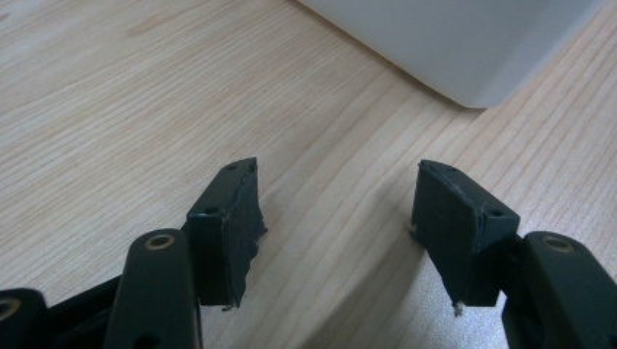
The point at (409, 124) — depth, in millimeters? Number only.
127
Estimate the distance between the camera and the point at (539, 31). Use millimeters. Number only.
89
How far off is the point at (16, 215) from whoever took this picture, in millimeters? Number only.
108
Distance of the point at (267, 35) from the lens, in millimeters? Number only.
149
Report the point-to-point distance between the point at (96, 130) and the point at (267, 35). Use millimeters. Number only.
84
